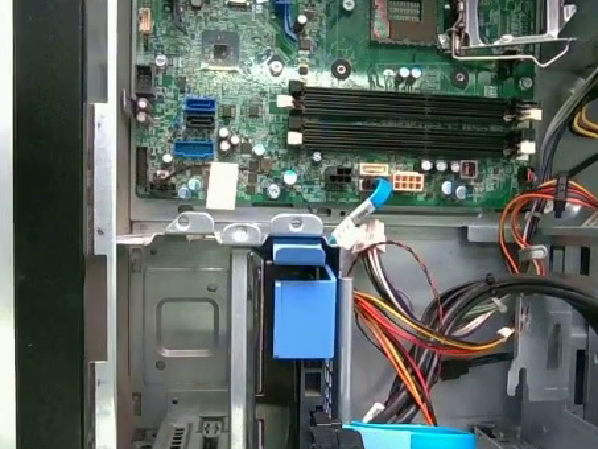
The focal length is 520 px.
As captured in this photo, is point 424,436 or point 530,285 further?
point 530,285

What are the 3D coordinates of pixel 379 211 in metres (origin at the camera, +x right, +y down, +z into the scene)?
(0.050, -0.008, 0.327)

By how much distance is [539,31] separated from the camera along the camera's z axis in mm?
318

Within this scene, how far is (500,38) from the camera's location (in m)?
0.314

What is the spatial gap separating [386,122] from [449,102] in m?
0.041

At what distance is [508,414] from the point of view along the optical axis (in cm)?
34.4

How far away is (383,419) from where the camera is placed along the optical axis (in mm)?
259

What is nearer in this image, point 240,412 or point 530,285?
point 240,412

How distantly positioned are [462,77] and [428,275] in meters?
0.125

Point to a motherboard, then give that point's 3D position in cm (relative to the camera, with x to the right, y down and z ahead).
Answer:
[339,46], at (2.4, -10.6, 31.6)

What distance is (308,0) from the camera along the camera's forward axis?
0.314 m

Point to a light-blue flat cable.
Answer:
(413,440)

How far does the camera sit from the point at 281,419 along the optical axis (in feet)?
0.573

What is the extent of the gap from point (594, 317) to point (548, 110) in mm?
150

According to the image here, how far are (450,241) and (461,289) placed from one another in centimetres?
4.9

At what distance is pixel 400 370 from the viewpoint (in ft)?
0.864

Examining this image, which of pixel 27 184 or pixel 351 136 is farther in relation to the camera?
pixel 351 136

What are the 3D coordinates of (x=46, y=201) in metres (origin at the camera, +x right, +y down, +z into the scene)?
(-0.071, -0.006, 0.146)

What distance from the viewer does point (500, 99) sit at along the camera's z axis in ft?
1.057
